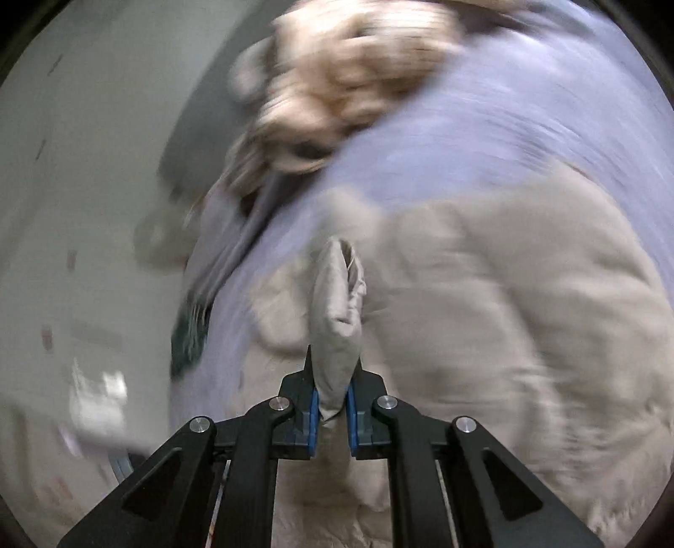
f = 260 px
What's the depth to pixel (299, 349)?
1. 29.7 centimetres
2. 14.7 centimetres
1
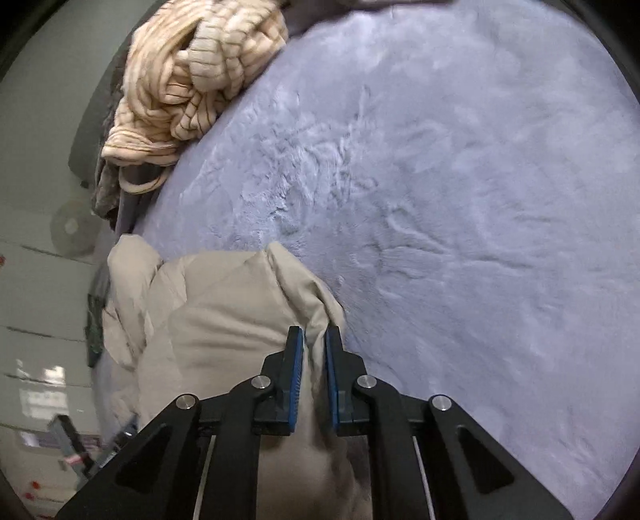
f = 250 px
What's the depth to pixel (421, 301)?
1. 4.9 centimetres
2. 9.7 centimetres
2
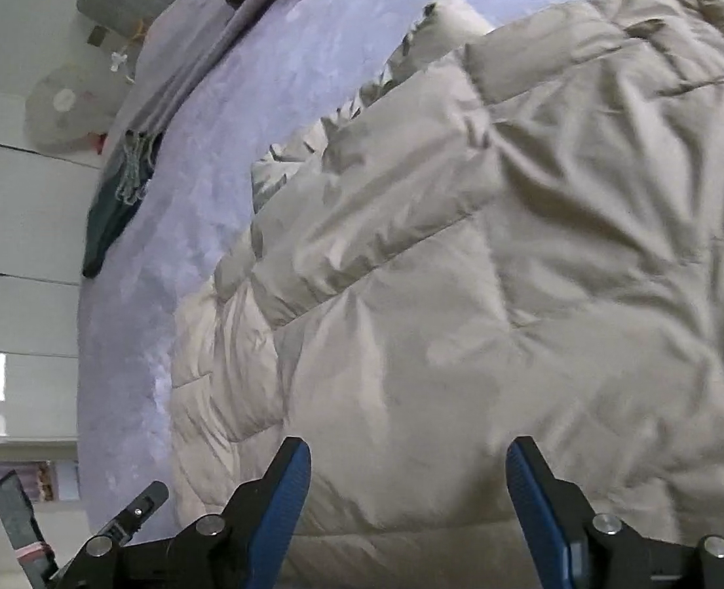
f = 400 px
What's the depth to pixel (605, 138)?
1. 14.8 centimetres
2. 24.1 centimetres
1
